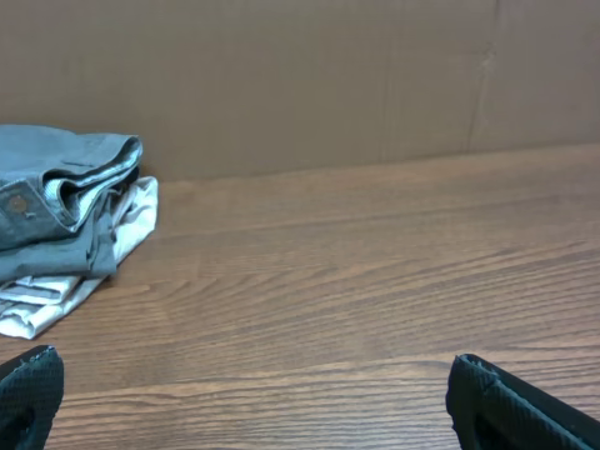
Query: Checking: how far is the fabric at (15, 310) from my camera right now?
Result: 352 mm.
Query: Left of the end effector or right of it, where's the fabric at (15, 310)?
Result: Left.
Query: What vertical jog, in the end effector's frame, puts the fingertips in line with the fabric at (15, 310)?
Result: Down: 149 mm.
